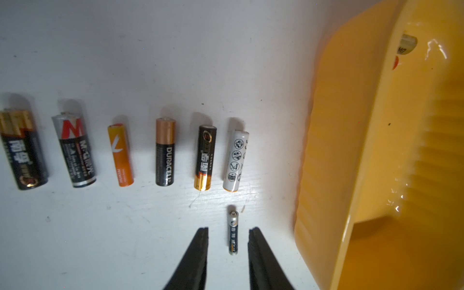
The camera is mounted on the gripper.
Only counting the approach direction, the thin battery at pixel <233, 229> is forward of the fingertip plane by 3.9 cm.
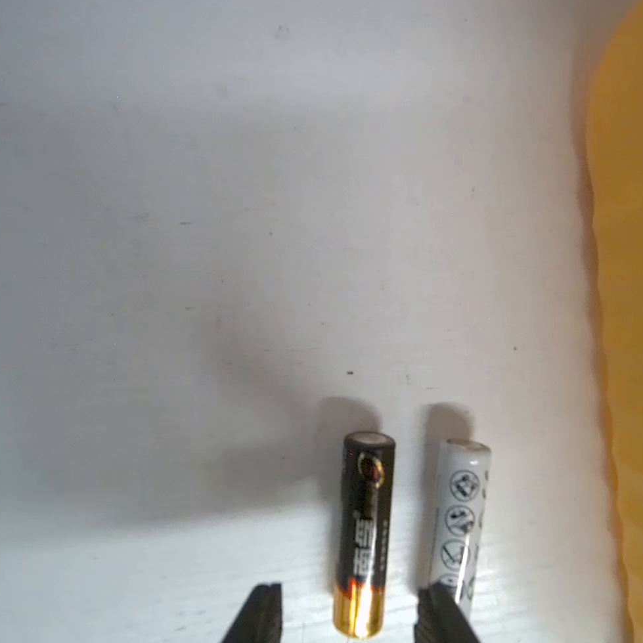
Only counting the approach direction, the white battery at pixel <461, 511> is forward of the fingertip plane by 2.4 cm.
